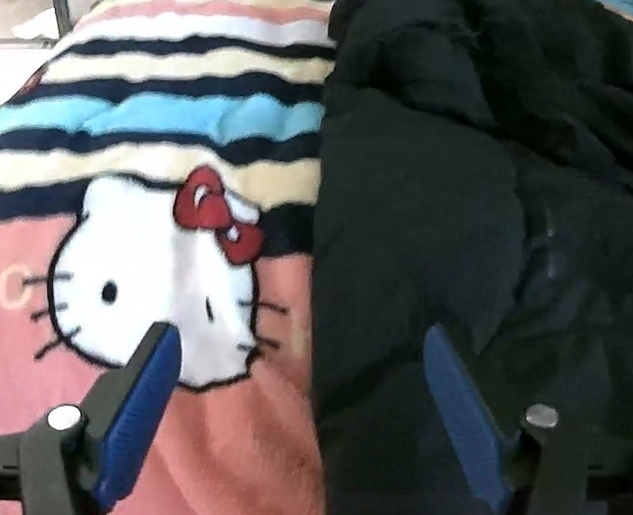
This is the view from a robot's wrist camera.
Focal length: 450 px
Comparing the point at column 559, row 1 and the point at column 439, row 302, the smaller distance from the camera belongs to the point at column 439, row 302.
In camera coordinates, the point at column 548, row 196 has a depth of 0.26 meters.
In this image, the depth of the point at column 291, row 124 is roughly 0.35 meters.
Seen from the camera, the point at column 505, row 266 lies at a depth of 0.21 meters.
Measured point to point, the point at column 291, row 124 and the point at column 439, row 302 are 0.21 meters apart.
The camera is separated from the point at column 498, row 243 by 0.22 meters.
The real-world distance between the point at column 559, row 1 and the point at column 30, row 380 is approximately 0.52 meters.
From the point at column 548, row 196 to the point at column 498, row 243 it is 0.08 meters.
